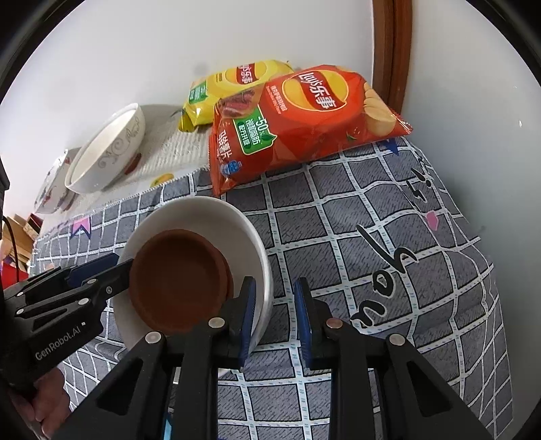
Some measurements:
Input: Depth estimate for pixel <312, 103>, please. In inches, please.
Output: I'd estimate 6.3 in.
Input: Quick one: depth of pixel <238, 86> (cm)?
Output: The camera is 23.1 cm from pixel <238, 86>.
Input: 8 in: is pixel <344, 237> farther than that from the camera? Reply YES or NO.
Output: NO.
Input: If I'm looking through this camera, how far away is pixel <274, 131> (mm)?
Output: I'd say 161 mm.
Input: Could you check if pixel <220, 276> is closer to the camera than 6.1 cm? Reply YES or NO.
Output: NO.
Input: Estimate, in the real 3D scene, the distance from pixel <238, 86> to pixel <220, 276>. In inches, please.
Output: Somewhere around 9.8 in.
